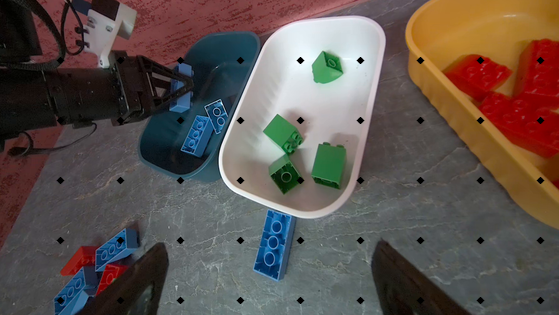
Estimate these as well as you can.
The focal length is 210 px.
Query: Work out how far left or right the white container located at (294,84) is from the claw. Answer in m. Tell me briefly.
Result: From here, 0.050 m to the right.
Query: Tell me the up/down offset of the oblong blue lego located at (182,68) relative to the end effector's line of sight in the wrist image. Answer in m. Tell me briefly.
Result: Target offset 0.028 m up.
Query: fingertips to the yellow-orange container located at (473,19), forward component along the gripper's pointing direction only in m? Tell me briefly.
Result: Something like 0.228 m.
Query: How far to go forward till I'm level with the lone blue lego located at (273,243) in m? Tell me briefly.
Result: Looks like 0.105 m.
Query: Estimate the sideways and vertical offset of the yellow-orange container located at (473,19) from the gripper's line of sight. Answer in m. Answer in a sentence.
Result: Slide 0.260 m to the right and 0.091 m up.
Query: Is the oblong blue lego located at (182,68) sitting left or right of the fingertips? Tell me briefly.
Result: Going by the photo, left.
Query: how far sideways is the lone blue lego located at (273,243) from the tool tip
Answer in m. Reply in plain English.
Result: 0.010 m to the right to line up with the lone blue lego located at (273,243).
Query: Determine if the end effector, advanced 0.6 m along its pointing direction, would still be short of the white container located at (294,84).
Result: No
